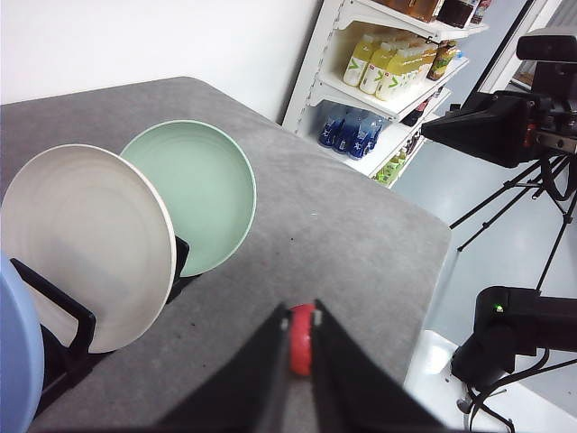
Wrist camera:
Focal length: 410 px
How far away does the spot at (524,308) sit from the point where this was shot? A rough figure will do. 49 centimeters
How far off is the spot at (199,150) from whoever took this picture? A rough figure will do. 55 centimeters
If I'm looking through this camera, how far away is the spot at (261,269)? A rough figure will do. 62 centimeters
